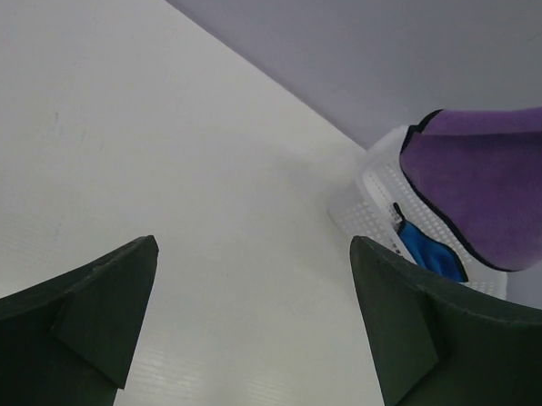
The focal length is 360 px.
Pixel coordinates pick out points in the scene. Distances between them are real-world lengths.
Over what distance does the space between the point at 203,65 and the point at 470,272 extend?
2.031 feet

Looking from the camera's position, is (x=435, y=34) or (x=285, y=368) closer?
(x=285, y=368)

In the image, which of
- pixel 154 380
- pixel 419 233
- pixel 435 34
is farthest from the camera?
pixel 419 233

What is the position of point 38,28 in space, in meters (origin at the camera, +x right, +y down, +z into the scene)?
(-0.268, -0.201, 0.403)

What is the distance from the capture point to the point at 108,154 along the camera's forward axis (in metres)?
0.395

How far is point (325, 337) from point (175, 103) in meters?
0.377

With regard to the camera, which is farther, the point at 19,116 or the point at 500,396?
the point at 19,116

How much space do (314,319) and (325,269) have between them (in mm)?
80

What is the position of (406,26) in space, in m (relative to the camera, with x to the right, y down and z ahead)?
(0.204, -0.266, 0.535)

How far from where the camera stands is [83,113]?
0.396 meters

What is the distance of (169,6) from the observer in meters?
0.552

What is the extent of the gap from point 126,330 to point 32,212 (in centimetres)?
27.5

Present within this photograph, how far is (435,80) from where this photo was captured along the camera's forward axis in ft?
1.969

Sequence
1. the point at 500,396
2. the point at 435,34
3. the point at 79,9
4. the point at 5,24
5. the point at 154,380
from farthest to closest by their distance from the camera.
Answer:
the point at 435,34 → the point at 79,9 → the point at 5,24 → the point at 154,380 → the point at 500,396

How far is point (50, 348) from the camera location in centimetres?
7.7

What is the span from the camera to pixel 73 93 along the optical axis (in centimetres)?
39.8

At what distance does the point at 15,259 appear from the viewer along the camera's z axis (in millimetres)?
305

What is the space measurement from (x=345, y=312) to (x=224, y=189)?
25.1cm

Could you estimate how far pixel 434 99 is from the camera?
0.630 m

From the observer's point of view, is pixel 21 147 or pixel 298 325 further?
pixel 298 325

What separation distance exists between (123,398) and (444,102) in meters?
0.647

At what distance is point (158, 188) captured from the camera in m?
0.417

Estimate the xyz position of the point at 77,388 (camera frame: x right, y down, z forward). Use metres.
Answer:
(-0.049, 0.047, 0.088)
